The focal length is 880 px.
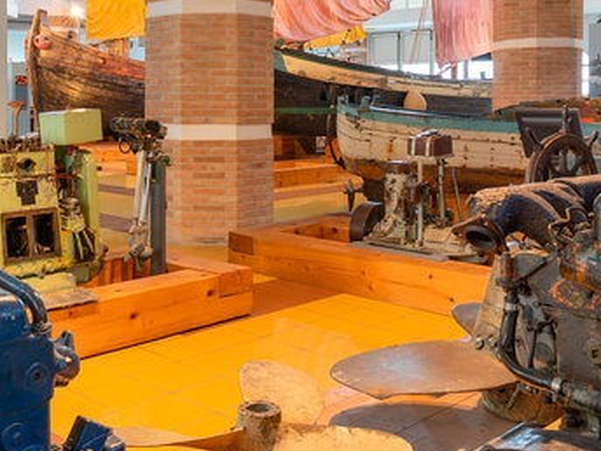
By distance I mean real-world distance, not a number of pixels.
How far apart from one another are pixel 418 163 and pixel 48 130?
3062mm

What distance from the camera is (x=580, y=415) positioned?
1.90 metres

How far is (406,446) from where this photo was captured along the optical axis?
2.95 meters

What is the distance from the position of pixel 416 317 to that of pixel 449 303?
0.77 feet

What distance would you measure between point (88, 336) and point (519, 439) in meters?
3.47

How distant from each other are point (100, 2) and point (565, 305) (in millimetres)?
10970

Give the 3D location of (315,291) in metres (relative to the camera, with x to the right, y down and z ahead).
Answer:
(0.09, 0.48, 6.56)

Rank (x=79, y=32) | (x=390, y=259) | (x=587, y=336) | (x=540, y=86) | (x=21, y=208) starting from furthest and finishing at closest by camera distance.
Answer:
(x=79, y=32) → (x=540, y=86) → (x=390, y=259) → (x=21, y=208) → (x=587, y=336)

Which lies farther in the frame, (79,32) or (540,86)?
(79,32)

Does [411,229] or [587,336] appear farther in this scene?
[411,229]

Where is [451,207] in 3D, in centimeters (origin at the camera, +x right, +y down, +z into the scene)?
(149, -19, 903)

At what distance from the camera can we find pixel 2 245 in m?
5.14

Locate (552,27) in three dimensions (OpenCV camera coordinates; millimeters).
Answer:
(3521, -2803, 12784)

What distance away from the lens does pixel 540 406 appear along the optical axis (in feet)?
12.5

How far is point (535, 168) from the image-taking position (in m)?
3.55

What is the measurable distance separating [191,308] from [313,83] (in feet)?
30.8

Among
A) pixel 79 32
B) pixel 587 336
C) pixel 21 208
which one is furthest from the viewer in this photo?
pixel 79 32

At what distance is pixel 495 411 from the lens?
3969 millimetres

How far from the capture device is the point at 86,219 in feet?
18.3

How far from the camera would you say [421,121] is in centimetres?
920

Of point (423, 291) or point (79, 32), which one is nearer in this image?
point (423, 291)

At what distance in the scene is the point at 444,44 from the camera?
1692 centimetres

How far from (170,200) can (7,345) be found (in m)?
6.50
